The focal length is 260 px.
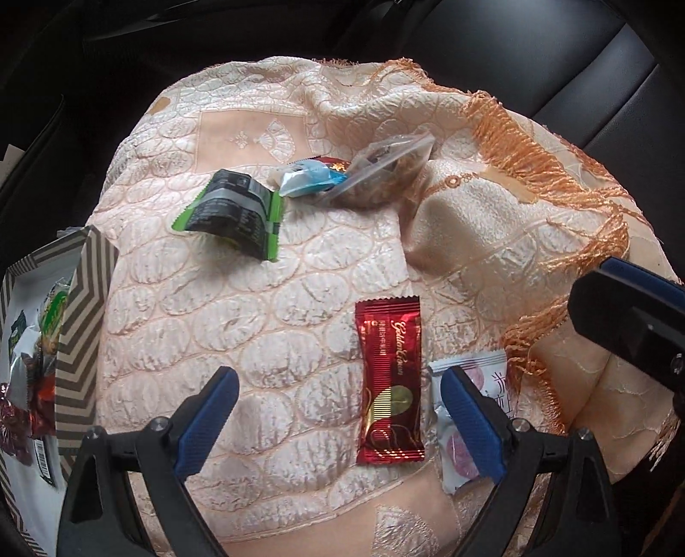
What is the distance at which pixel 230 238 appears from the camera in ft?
0.473

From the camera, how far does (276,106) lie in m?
0.268

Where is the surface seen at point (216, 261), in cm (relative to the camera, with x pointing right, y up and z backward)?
(-7.5, 2.0, -14.7)

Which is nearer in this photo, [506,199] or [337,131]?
[506,199]

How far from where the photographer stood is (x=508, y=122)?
137mm

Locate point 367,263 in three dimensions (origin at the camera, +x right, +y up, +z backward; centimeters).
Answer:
(1.6, 1.8, -15.2)

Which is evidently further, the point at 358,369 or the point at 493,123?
the point at 493,123

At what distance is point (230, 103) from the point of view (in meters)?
0.246

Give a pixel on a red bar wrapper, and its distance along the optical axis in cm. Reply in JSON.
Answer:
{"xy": [390, 381], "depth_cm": 11.8}

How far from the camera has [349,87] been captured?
340 mm

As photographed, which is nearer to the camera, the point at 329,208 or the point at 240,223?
the point at 240,223

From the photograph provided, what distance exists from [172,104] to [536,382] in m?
0.536

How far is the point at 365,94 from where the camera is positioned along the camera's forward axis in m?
0.288

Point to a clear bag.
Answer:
(381, 167)

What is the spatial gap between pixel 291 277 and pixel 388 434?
0.100 m

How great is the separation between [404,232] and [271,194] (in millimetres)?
97

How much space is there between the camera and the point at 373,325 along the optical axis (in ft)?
0.428

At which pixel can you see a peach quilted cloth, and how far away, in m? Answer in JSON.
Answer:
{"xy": [266, 343], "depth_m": 0.130}

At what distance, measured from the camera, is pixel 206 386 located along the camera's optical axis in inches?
3.51

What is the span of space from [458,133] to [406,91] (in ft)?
0.229

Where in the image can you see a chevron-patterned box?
[81,326]
